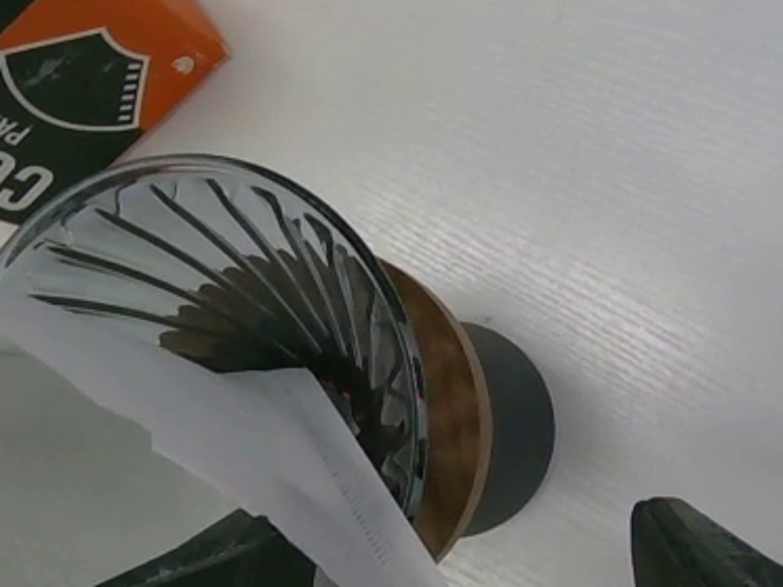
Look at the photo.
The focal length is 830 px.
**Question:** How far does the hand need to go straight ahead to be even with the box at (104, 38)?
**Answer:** 0.246 metres forward.

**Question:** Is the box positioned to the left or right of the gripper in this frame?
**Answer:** Left, that's it.

